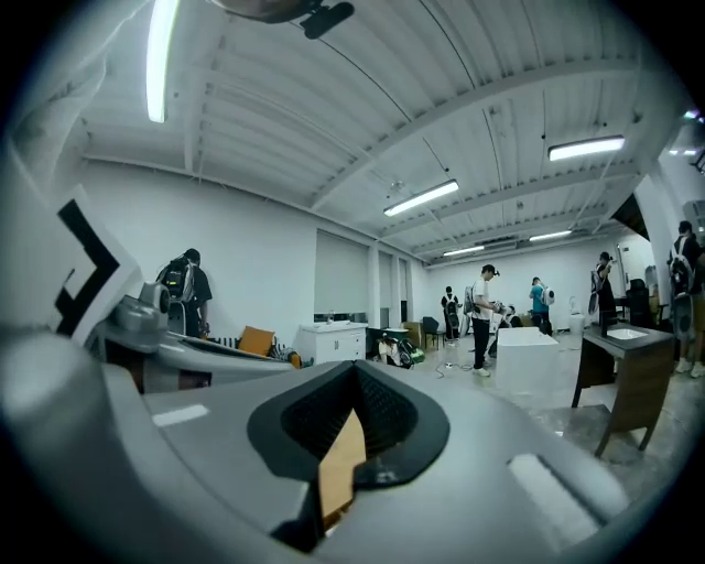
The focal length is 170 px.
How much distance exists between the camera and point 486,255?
3835 millimetres

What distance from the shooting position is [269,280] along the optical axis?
7.180 ft

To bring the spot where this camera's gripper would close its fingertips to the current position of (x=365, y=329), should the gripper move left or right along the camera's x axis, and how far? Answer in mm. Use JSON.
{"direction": "right", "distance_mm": 174}

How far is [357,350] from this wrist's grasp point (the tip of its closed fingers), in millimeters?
2643

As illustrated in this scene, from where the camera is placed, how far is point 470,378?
70.05 inches

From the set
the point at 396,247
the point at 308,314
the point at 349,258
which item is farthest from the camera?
the point at 396,247

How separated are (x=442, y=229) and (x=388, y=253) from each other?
4.880 ft

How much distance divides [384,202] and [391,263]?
2.13 meters

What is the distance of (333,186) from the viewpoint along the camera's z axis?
6.820ft

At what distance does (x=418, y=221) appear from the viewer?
2997 mm

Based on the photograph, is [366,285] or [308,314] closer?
[308,314]

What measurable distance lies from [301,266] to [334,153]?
5.471 feet

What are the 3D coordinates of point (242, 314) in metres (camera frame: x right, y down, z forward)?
(-1.442, 0.449, 1.876)

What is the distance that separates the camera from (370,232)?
3.46 meters

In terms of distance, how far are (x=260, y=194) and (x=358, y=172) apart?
1.41 meters

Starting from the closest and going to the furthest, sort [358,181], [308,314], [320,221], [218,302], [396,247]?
[218,302]
[358,181]
[308,314]
[320,221]
[396,247]

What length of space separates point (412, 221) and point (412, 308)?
2556 mm

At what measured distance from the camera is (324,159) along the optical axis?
1753 millimetres

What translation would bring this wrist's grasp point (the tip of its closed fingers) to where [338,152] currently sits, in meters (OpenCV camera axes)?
(-0.185, -1.540, 1.553)

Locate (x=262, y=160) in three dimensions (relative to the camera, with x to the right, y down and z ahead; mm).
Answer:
(-1151, -1489, 1647)

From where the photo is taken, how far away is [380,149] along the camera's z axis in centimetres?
147.2

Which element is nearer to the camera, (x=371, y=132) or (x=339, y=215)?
(x=371, y=132)

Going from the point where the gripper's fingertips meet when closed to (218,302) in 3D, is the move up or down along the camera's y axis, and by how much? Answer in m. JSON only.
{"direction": "down", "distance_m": 0.225}

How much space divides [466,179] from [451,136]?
816 mm

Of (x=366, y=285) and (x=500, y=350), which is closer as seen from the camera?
(x=500, y=350)

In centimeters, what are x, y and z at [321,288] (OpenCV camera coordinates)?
(-59.9, 14.8, 288.1)

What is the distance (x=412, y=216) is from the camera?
304.2cm
